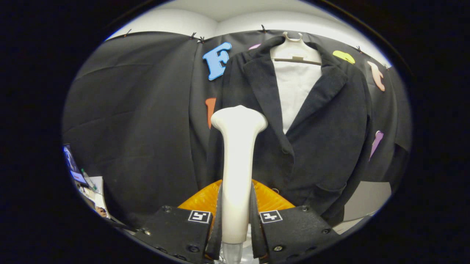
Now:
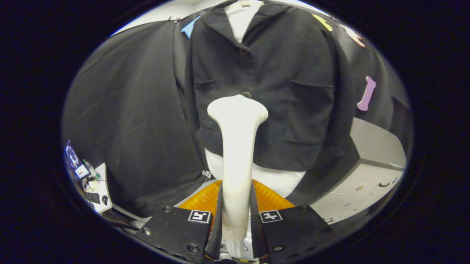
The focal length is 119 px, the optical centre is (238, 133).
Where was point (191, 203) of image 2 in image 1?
on the gripper
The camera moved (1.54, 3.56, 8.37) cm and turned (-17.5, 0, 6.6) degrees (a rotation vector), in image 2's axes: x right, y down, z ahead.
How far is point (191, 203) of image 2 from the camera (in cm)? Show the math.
In image 1: it moves with the camera, so can't triangulate
Estimated depth ≈ 8.1 cm
